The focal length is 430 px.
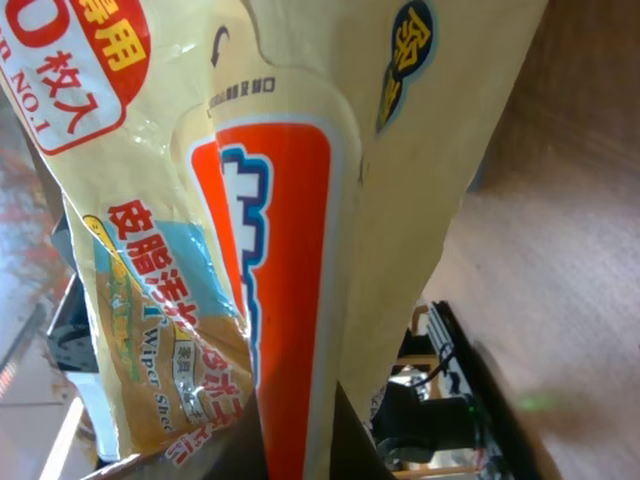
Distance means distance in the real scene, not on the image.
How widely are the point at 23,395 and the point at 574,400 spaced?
10.341ft

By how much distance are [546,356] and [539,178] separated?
0.604 feet

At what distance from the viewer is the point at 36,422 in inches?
106.60

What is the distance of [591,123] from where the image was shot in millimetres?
374

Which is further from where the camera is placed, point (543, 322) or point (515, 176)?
point (515, 176)

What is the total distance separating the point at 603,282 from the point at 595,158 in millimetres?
104

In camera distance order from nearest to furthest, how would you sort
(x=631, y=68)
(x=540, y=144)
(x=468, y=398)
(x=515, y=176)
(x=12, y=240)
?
(x=631, y=68)
(x=540, y=144)
(x=515, y=176)
(x=468, y=398)
(x=12, y=240)

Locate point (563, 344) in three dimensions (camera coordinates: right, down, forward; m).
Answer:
(0.234, 0.101, 0.427)

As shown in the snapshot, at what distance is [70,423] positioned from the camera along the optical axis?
2800 millimetres

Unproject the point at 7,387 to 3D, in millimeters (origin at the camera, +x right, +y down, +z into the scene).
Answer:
(-1922, 905, 2543)

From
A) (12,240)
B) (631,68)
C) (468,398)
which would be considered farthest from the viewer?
(12,240)

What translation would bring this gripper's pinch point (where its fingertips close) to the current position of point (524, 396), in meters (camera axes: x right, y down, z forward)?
(0.235, 0.142, 0.403)

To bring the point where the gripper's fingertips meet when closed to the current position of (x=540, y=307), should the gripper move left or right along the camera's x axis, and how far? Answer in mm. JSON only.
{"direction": "right", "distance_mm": 233}

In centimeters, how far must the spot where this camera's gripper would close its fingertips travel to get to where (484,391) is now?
55.5

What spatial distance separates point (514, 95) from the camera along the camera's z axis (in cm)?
48.5

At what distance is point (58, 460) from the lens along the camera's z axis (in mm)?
2788

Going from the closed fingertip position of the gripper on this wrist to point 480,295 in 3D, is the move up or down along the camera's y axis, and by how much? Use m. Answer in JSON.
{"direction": "down", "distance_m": 0.040}

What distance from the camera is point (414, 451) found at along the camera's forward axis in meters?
0.524

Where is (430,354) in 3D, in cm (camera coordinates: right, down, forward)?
(17.3, 18.0, 69.3)

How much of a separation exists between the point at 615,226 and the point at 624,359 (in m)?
0.107

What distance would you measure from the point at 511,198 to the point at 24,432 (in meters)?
3.326

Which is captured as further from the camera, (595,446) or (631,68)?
(595,446)

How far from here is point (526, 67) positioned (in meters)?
0.461

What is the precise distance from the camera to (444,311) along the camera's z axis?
0.701 meters

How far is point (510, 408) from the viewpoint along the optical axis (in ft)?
1.745

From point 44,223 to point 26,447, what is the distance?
5.165ft

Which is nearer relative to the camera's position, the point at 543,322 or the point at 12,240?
the point at 543,322
